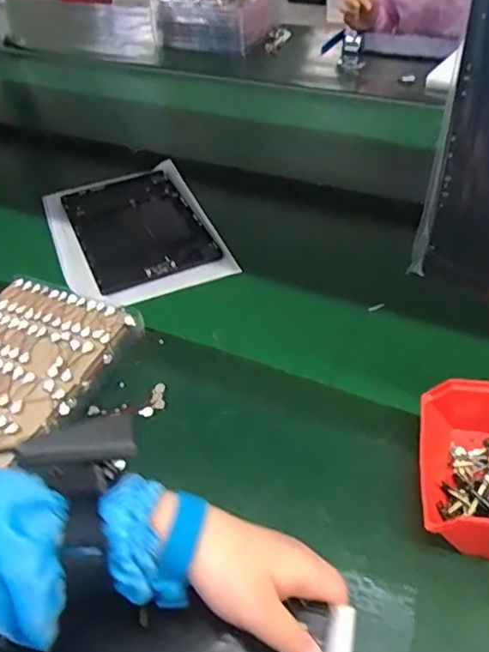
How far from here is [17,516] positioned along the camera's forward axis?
0.31m

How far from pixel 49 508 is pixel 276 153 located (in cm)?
94.2

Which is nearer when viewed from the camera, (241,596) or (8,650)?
(241,596)

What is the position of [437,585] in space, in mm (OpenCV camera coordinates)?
(142, 191, 421)

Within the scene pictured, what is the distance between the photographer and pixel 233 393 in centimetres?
53.7

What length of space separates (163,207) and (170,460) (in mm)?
424

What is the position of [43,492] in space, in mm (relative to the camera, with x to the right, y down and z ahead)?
(-113, 94, 322)

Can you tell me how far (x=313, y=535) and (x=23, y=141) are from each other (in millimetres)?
901

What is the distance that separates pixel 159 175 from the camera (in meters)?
0.85

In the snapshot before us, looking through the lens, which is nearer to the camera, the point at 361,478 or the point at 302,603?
the point at 302,603

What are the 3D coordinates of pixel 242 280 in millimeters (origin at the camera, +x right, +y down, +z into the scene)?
(-3, -52, 668)

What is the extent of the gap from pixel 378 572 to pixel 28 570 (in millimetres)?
259

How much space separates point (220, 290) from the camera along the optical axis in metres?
0.66

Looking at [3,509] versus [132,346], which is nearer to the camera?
[3,509]

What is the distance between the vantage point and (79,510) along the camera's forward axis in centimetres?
32.9

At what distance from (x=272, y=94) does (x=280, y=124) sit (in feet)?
0.18

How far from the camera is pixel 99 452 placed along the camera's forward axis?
1.133 feet

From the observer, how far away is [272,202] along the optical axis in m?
0.79

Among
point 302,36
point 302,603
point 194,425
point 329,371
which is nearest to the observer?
point 302,603

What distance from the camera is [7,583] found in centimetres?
29.7

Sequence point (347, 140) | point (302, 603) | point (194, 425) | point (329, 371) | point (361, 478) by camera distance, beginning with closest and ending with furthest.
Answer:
1. point (302, 603)
2. point (361, 478)
3. point (194, 425)
4. point (329, 371)
5. point (347, 140)

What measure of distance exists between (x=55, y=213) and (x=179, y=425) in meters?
0.42

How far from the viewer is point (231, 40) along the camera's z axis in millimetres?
1181
